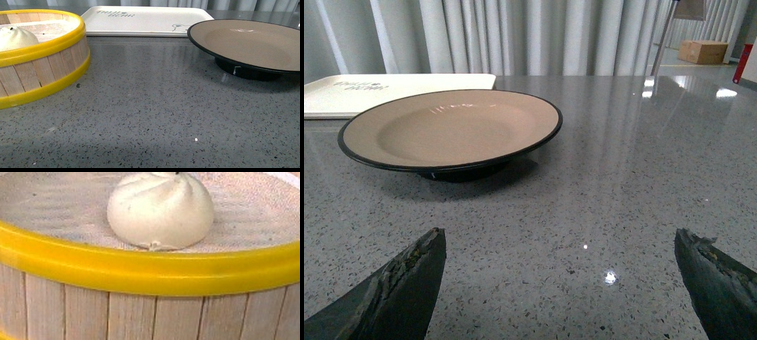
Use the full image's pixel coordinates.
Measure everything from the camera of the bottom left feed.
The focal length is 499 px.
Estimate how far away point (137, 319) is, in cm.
18.7
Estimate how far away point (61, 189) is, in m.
0.333
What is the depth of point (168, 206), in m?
0.258
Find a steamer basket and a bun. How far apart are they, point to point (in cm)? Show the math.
Steamer basket: pixel (147, 329), depth ≈ 18.9 cm
Bun: pixel (161, 207), depth ≈ 25.8 cm
Difference in the image plane ≈ 6.0 cm
Depth difference = 25.8 - 18.9 = 6.9 cm
Total distance = sqrt(difference in the image plane^2 + depth difference^2) = sqrt(6.0^2 + 6.9^2) = 9.1 cm
